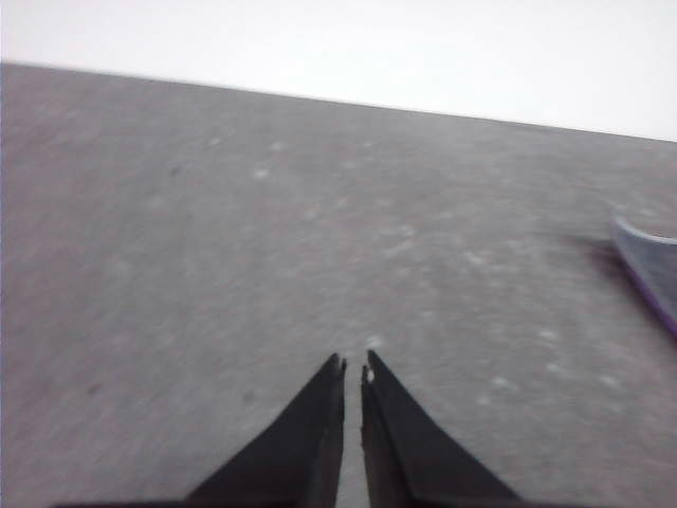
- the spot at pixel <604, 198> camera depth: 22.3 inches
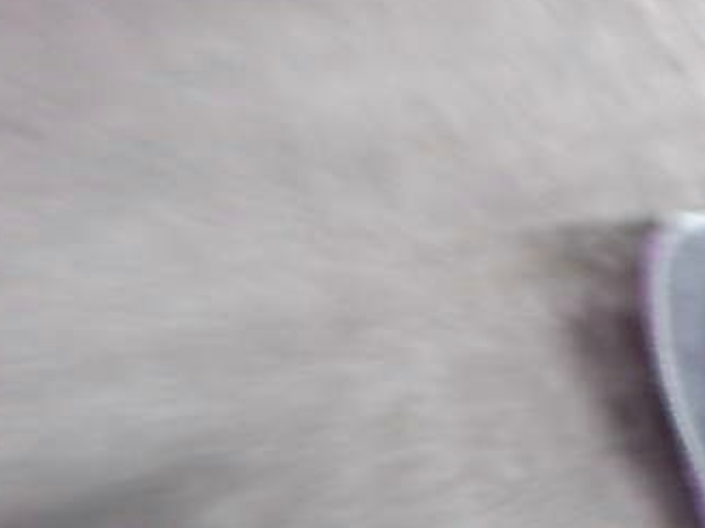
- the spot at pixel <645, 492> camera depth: 10.5 inches
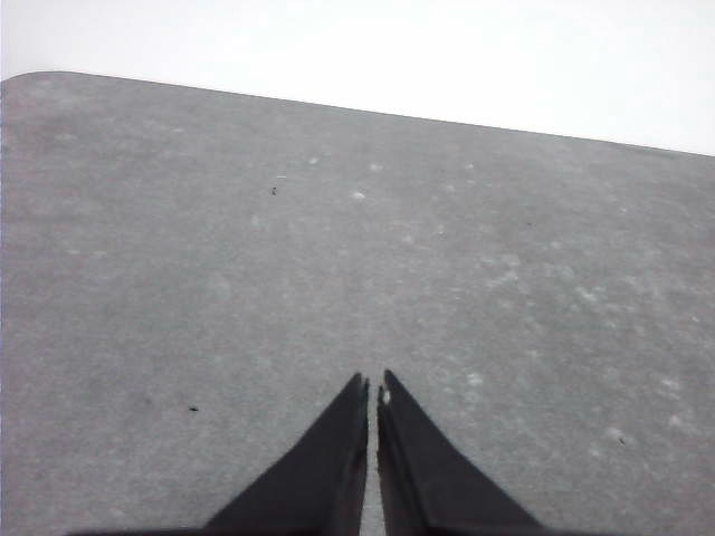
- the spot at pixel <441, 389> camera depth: 11.2 inches
